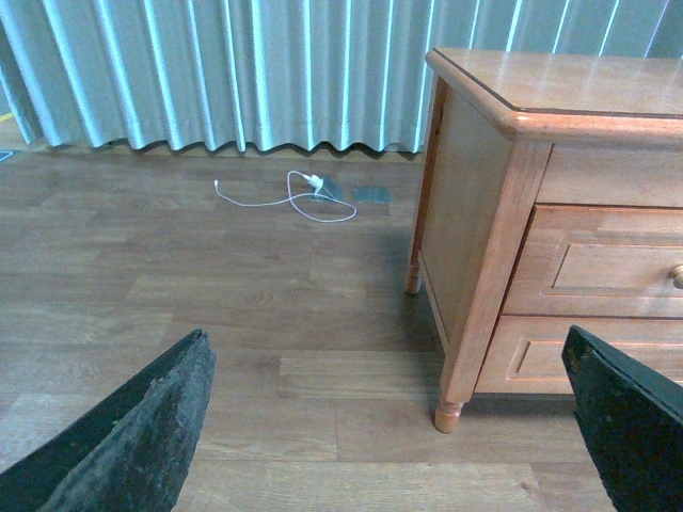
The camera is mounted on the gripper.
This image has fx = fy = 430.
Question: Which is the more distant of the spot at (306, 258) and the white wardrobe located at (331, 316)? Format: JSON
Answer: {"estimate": null}

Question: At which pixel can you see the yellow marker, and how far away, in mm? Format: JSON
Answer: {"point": null, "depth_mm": null}

Question: Point to a nightstand, then give the depth in mm. Format: JSON
Answer: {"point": [469, 192], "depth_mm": 529}

